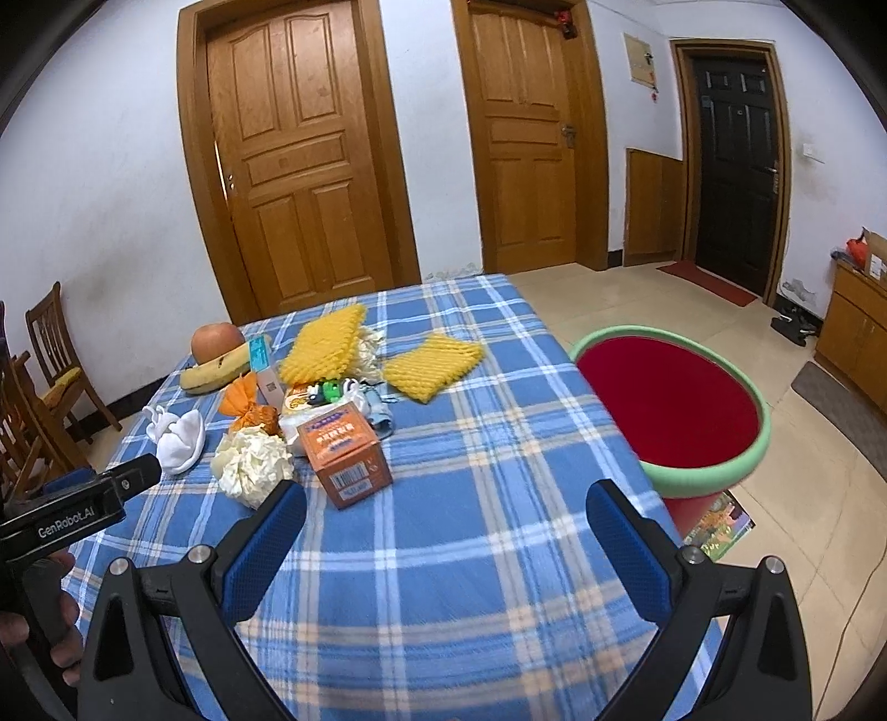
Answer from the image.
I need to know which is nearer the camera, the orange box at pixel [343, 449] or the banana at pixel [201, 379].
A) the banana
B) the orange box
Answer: B
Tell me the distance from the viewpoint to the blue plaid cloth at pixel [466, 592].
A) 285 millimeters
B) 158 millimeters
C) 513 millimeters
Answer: B
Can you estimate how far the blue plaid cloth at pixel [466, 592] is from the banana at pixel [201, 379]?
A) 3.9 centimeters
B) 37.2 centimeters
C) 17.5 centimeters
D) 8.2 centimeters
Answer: B
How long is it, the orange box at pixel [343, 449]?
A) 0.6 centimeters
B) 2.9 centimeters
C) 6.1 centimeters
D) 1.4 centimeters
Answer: C
